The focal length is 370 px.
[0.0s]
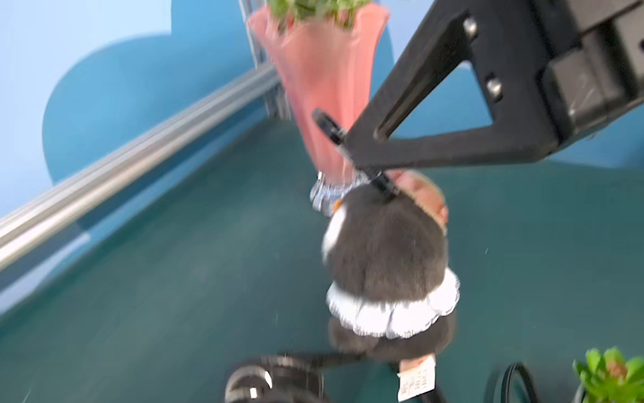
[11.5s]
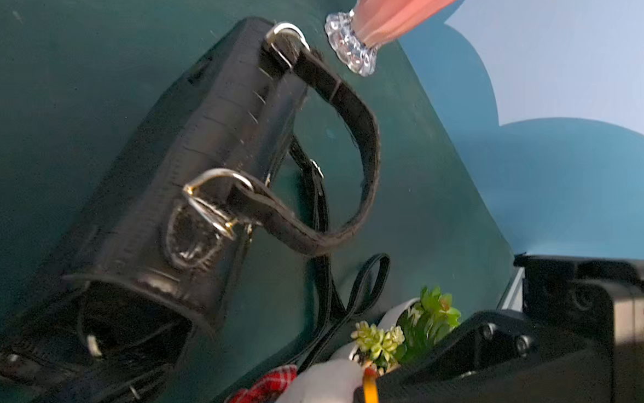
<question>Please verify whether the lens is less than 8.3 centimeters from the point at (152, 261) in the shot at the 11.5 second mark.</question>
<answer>No.</answer>
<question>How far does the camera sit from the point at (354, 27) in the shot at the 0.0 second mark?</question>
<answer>Approximately 35.0 centimeters.</answer>
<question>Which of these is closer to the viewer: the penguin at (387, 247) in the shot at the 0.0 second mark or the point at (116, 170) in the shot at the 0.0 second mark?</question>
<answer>The penguin at (387, 247) in the shot at the 0.0 second mark.</answer>
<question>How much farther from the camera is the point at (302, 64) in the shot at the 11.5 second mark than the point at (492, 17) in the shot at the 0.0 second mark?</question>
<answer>8.5 centimeters.</answer>
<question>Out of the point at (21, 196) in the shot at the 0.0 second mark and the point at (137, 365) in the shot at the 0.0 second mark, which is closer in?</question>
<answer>The point at (137, 365) in the shot at the 0.0 second mark.</answer>
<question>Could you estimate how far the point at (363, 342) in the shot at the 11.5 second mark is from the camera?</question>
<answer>Approximately 27.5 centimeters.</answer>
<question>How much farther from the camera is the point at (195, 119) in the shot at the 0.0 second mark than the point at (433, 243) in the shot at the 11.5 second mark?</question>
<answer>7.6 centimeters.</answer>
